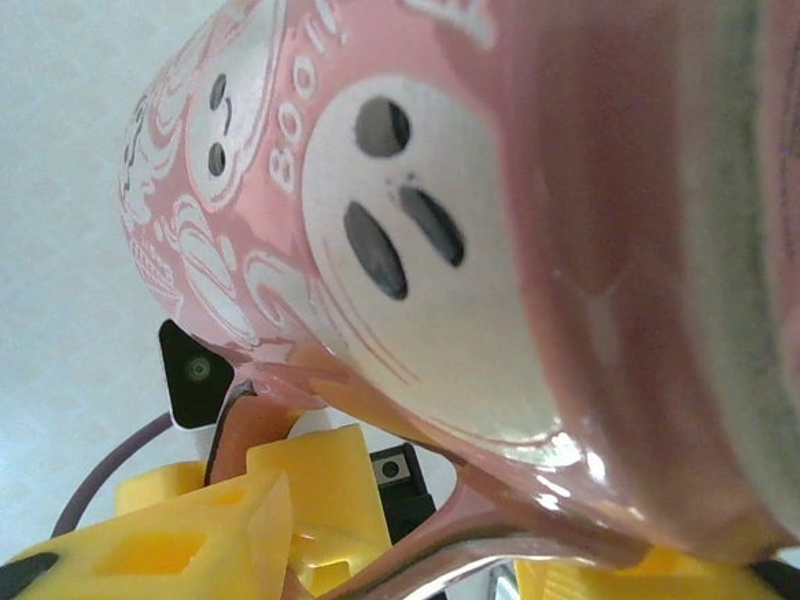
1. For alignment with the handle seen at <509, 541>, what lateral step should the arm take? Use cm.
Right 1.4 cm.
